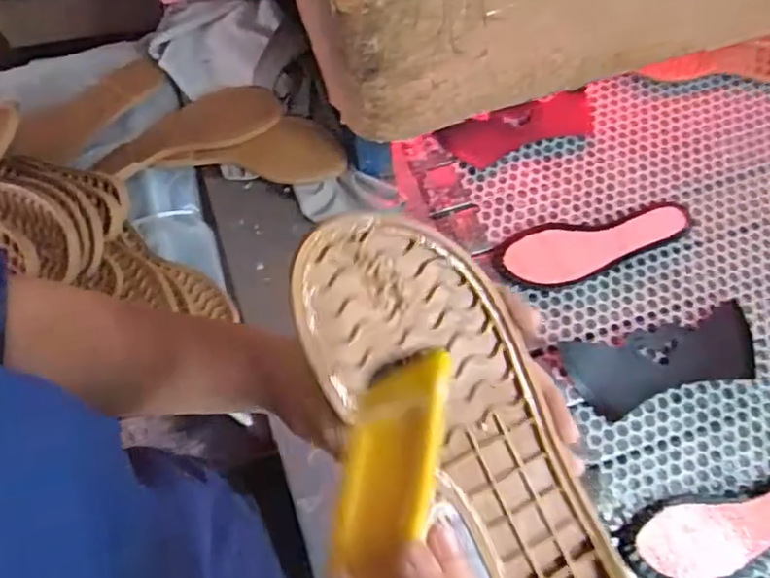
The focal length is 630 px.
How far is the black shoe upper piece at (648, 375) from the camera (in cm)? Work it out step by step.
Endpoints: (572, 385), (752, 340)
Real size ≈ 20.2 cm
Apparent size = sqrt((752 - 572)^2 + (385 - 340)^2) = 186 px
Depth = focal length * real size / apparent size = 630 * 20.2 / 186 = 68.4 cm
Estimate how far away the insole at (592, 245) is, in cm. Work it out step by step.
Endpoints: (494, 264), (690, 225)
Real size ≈ 23.5 cm
Apparent size = sqrt((690 - 494)^2 + (264 - 225)^2) = 200 px
Depth = focal length * real size / apparent size = 630 * 23.5 / 200 = 74.0 cm
